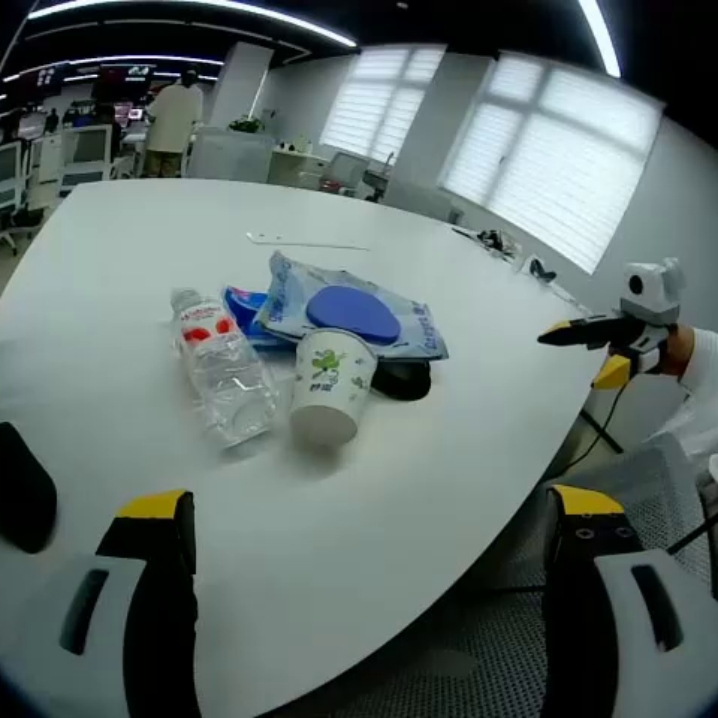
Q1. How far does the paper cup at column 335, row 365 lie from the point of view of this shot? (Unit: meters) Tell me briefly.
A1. Roughly 0.246 metres from the viewpoint.

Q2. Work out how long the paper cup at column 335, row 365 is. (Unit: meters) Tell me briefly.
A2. around 0.097 metres

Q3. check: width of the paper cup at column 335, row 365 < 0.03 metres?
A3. Nope.

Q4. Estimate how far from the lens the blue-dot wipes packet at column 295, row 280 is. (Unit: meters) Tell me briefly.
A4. Roughly 0.342 metres from the viewpoint.

